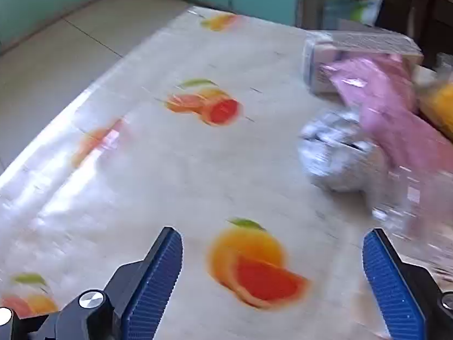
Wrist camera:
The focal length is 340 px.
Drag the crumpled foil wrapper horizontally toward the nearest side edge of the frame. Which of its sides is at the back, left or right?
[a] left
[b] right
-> a
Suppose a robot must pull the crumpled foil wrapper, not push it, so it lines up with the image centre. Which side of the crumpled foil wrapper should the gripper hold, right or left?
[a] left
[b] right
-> a
